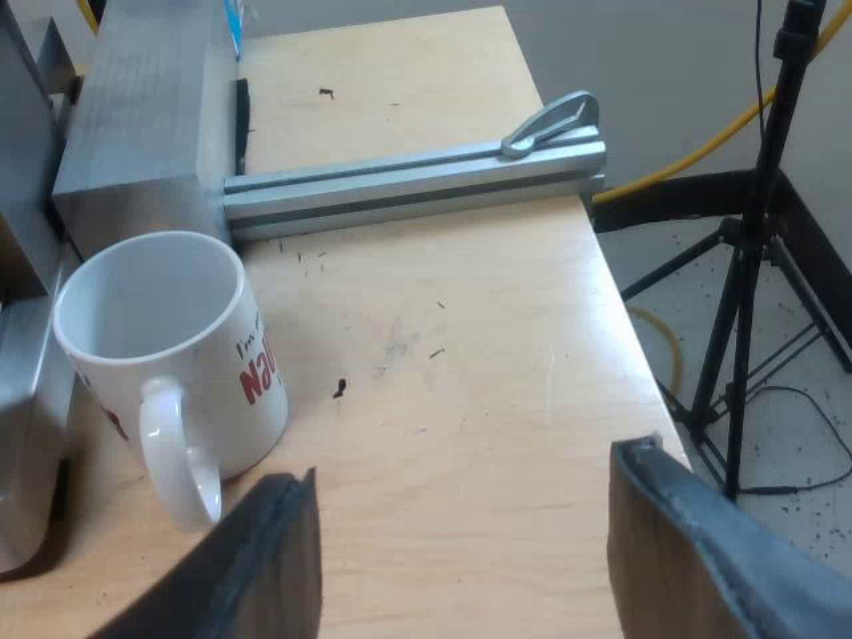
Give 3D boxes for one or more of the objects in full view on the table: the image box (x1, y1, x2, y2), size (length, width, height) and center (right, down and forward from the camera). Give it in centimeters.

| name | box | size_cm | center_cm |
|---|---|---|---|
| white mug | [53, 232, 288, 530] | [11.5, 7.9, 9.4] | [-10.4, 3.2, 37.8] |

